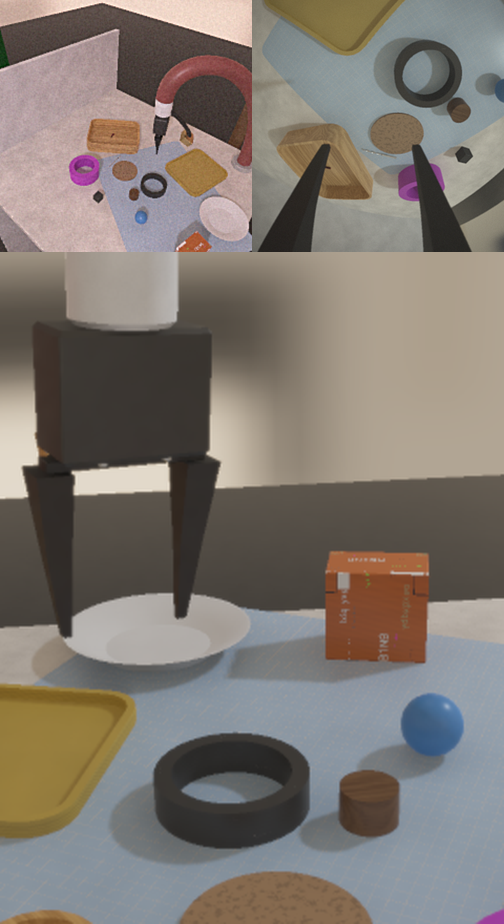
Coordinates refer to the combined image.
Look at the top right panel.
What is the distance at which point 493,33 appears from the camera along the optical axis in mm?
151

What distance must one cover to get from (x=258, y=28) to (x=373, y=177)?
426 millimetres

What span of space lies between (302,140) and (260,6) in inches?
10.31

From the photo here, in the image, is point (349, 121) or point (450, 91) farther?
point (349, 121)

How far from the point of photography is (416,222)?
578mm

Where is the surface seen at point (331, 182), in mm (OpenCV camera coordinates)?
(-138, 171, 414)

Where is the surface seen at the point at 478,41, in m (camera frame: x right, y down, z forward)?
(0.152, -0.125, 0.165)

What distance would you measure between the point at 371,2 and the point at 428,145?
276 mm

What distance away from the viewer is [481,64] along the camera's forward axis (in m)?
0.19

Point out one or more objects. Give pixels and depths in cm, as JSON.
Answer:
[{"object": "cylinder", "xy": [459, 110], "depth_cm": 21.5}, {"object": "coaster", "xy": [397, 132], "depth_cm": 27.6}, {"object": "cube", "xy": [463, 155], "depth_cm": 28.0}]

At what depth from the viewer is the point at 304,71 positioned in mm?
218

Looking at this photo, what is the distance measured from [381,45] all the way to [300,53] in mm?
130

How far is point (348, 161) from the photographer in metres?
0.27

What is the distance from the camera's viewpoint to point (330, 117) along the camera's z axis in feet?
0.89

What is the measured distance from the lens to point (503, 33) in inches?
5.75

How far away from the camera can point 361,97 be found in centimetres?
24.1
